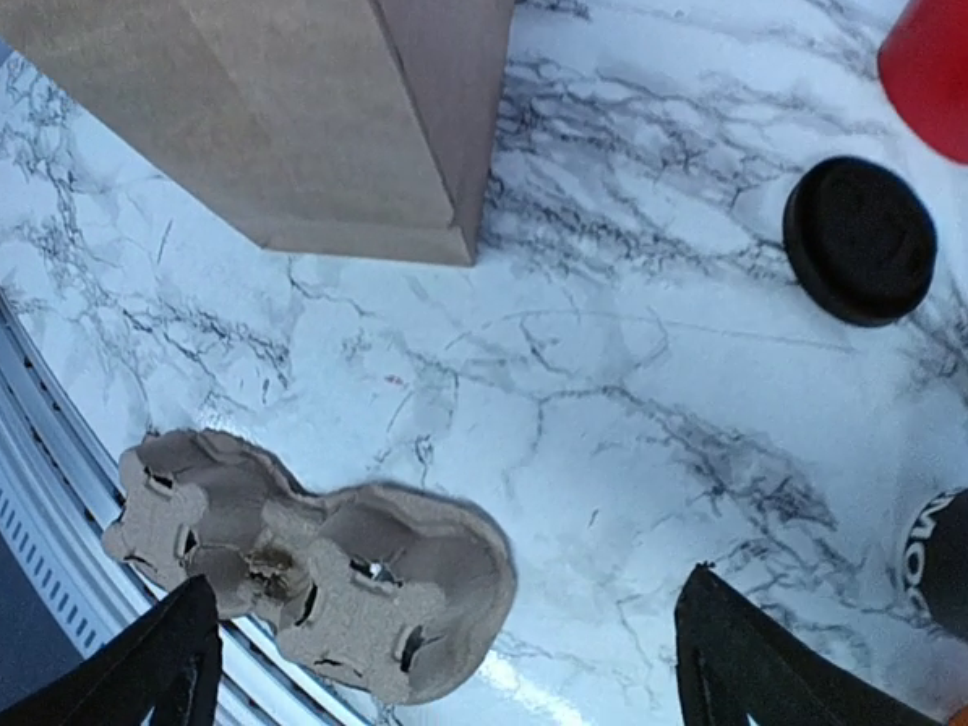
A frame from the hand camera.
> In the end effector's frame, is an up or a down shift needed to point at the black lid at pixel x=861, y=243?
up
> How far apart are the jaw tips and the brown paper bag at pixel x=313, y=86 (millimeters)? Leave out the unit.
133
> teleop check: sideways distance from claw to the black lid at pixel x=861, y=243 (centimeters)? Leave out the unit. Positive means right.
19.7
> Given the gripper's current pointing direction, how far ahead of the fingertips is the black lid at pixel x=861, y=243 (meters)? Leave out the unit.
0.144
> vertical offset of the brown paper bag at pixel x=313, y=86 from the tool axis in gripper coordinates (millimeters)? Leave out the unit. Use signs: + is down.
-86
